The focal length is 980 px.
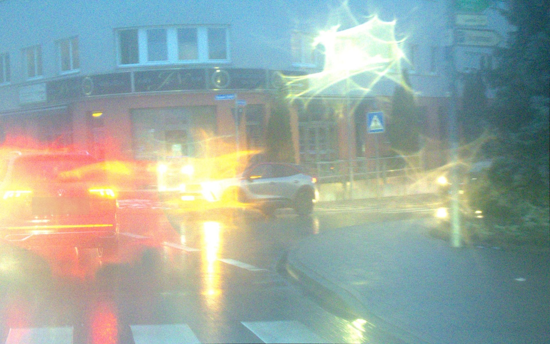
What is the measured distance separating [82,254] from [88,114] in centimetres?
2307

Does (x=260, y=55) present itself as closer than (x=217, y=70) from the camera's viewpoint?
No

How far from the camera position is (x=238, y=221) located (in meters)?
25.5

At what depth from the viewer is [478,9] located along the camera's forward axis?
13.4 meters

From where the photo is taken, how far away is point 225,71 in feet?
105

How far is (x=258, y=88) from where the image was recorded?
3514cm

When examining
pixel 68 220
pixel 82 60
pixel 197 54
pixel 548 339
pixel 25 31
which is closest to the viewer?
pixel 548 339

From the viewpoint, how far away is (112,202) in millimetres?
13548

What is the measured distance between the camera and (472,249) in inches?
520

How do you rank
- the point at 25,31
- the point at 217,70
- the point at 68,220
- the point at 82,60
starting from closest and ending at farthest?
the point at 68,220, the point at 217,70, the point at 82,60, the point at 25,31

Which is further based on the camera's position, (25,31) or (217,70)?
(25,31)

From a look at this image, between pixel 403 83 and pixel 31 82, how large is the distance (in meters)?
15.8

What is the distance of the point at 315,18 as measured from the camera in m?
37.7

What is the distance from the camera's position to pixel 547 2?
1500 centimetres

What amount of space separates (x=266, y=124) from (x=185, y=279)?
8.39m

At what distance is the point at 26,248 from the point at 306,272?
3846 mm

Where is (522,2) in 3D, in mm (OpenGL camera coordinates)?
(4238, 2802, -16699)

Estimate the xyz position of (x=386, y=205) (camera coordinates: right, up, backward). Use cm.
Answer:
(387, -127, -3338)

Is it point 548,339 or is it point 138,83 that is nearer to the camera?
point 548,339

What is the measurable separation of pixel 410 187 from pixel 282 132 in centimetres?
745

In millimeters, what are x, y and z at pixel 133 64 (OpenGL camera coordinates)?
(-4928, 3635, -34531)

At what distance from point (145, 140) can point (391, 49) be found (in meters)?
12.9

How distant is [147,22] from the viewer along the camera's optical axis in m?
34.2
